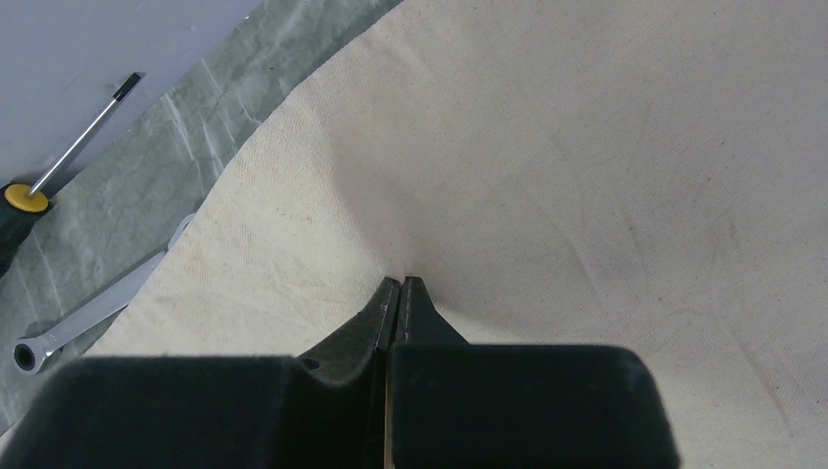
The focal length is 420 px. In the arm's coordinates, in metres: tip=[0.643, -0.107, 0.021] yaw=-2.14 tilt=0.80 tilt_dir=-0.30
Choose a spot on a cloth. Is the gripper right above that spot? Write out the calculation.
Cloth: at (553, 155)
Where the gripper would land: (409, 282)
Gap right in the picture ≈ 0.049 m
Gap up in the picture ≈ 0.044 m
Picture right, in the arm's axes = (cos(yaw), sin(yaw)) = (cos(-2.14), sin(-2.14)) = (-0.539, -0.842)
Picture up, in the arm's axes = (-sin(yaw), cos(yaw)) = (0.842, -0.539)
Move = gap right * picture right + gap up * picture up = 0.049 * (-0.539, -0.842) + 0.044 * (0.842, -0.539) = (0.011, -0.065) m
Target = tip + move = (0.643, -0.107) + (0.011, -0.065) = (0.654, -0.172) m
Distance to move = sqrt(0.011^2 + (-0.065)^2) = 0.066 m
Lined up (within 0.02 m)? 0.066 >= 0.02, so no
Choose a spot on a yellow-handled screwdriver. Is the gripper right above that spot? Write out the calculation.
Yellow-handled screwdriver: at (24, 204)
Where the gripper would land: (409, 282)
Gap right in the picture ≈ -0.165 m
Gap up in the picture ≈ 0.028 m
Picture right, in the arm's axes = (cos(yaw), sin(yaw)) = (cos(-2.14), sin(-2.14)) = (-0.539, -0.842)
Picture up, in the arm's axes = (-sin(yaw), cos(yaw)) = (0.842, -0.539)
Move = gap right * picture right + gap up * picture up = -0.165 * (-0.539, -0.842) + 0.028 * (0.842, -0.539) = (0.113, 0.124) m
Target = tip + move = (0.643, -0.107) + (0.113, 0.124) = (0.756, 0.017) m
Distance to move = sqrt(0.113^2 + 0.124^2) = 0.168 m
Lined up (within 0.02 m)? 0.168 >= 0.02, so no
